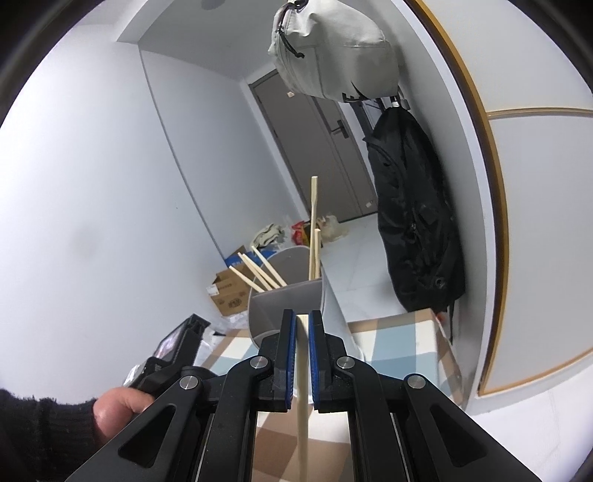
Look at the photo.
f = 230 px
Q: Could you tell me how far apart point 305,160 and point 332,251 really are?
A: 4.0 ft.
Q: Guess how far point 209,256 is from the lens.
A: 4.6 ft.
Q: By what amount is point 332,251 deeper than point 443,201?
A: 5.0 ft.
